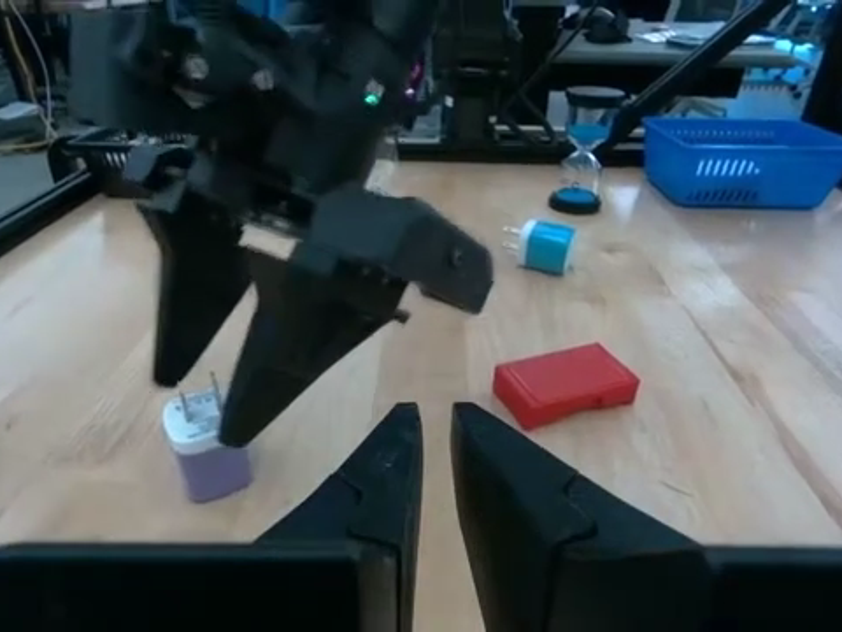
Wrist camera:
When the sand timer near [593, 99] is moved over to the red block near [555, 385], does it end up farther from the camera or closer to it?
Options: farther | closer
closer
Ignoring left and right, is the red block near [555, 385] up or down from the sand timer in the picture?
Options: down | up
down
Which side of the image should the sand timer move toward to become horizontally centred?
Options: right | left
left
